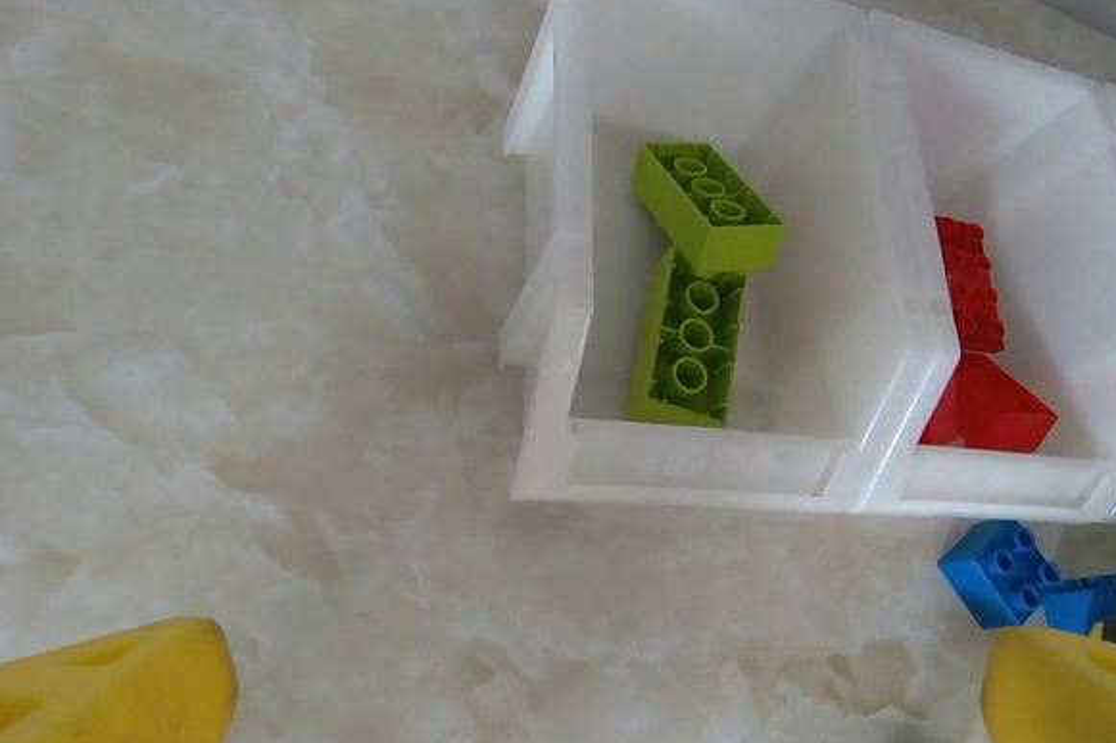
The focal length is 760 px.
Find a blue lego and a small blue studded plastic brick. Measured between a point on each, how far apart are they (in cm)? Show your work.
Blue lego: pixel (995, 567), depth ~ 28.4 cm
Small blue studded plastic brick: pixel (1082, 601), depth ~ 28.2 cm
Difference across the image ~ 3.4 cm
Depth difference = 28.4 - 28.2 = 0.2 cm
Total distance = sqrt(difference across the image**2 + depth difference**2) = sqrt(3.4**2 + 0.2**2) = 3.4 cm
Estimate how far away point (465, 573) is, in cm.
24.1
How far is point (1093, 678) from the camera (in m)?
0.075
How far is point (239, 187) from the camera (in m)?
0.259
